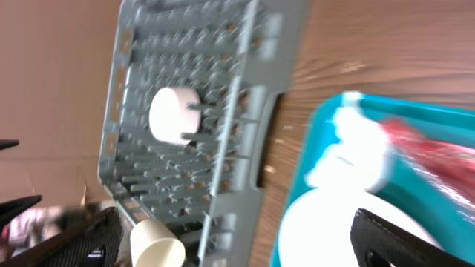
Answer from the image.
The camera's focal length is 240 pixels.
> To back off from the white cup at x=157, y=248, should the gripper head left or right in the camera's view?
Right.
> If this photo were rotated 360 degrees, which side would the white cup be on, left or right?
Left.
